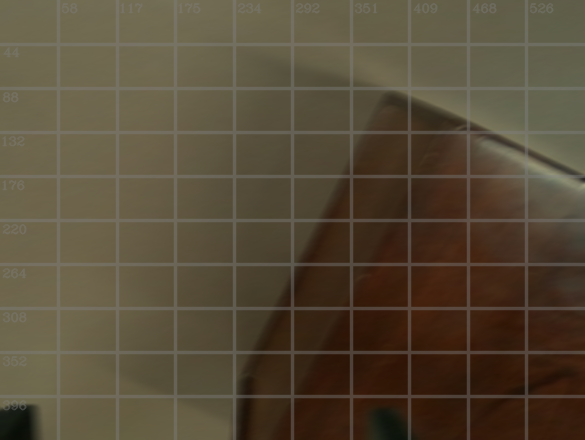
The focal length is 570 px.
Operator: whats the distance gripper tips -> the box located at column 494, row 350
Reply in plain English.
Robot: Distance from the fingertips to the box located at column 494, row 350: 11.0in.
